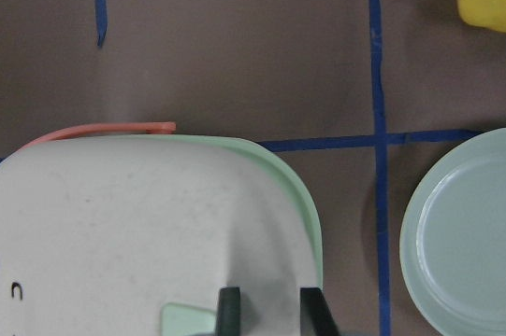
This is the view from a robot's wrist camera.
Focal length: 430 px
Along where the gripper points, the separation between its tips and the button seen at (185,320) is 20 mm.
The lateral offset of the button seen at (185,320) from the gripper fingertips is 34 mm to the left.
